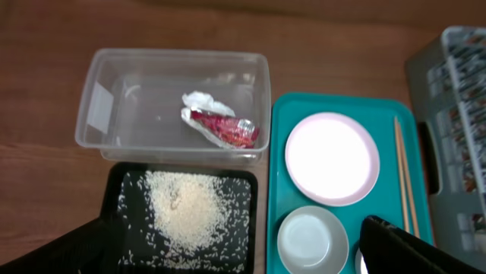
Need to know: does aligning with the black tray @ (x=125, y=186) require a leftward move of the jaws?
Yep
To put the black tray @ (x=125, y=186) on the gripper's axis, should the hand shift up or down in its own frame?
Down
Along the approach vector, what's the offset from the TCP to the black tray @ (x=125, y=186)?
311 millimeters
